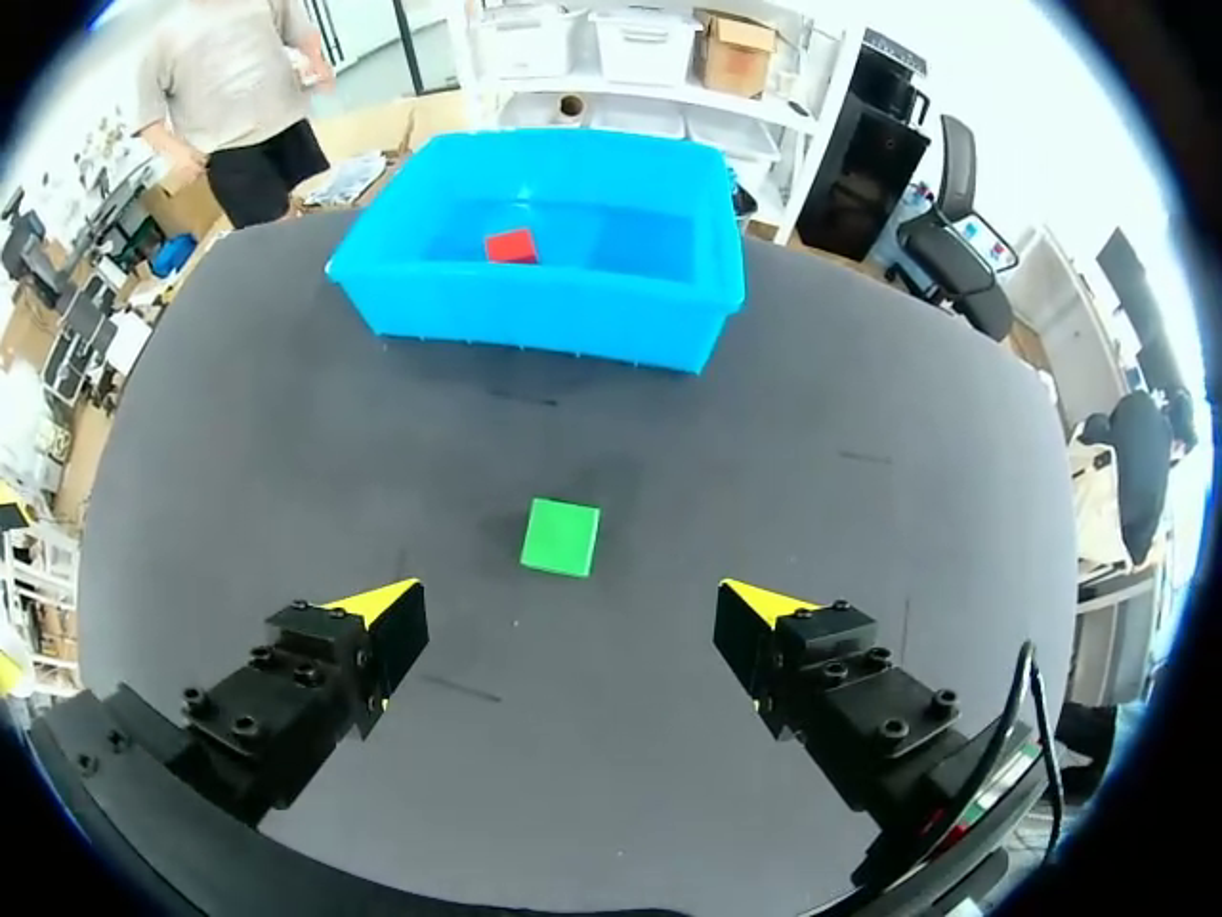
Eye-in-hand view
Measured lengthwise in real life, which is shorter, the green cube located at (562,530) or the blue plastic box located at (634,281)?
green cube
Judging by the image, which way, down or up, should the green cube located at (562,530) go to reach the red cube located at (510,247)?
up
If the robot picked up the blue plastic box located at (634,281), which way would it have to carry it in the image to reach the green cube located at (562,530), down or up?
down
